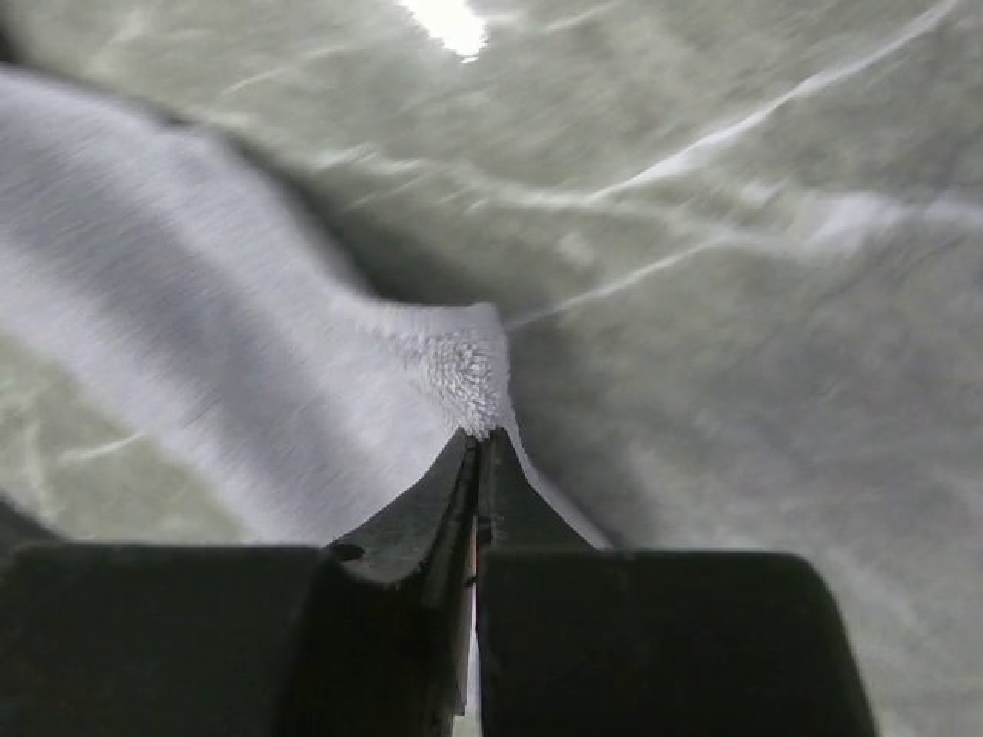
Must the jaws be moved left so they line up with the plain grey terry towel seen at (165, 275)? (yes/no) yes
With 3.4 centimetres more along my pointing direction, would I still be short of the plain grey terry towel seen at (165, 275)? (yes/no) yes
